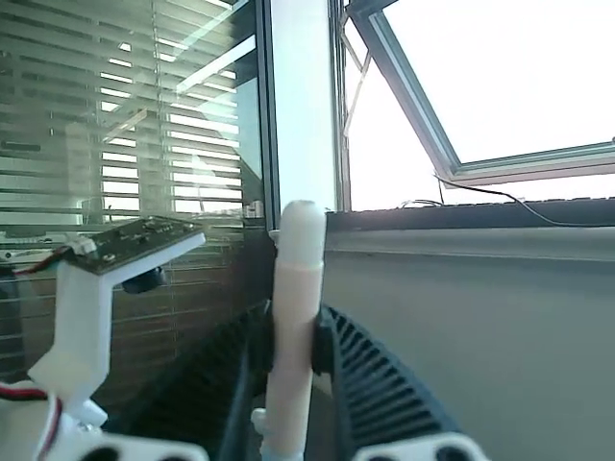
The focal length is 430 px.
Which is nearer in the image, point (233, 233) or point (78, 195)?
point (78, 195)

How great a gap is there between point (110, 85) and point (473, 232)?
0.55 m

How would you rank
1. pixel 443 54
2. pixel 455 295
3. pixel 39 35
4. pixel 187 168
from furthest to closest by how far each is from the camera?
pixel 443 54
pixel 187 168
pixel 39 35
pixel 455 295

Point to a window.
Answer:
[500,77]

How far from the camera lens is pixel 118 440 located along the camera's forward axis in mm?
71

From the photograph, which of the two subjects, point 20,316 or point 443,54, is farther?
point 443,54

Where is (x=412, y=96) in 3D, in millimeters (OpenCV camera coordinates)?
(208, -298, 961)

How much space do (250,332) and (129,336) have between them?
0.60 metres

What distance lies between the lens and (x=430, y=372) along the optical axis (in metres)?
0.54

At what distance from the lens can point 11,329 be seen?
1.846 ft

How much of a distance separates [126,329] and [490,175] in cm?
75.4

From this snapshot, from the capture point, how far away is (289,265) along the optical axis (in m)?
0.12

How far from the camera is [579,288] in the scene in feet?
1.32

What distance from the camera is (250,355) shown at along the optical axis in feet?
0.35

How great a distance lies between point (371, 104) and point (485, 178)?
29.5 centimetres

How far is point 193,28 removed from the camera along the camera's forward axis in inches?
28.68

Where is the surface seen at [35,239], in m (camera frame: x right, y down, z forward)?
(-0.378, 0.011, 0.579)

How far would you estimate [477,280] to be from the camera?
1.580 feet
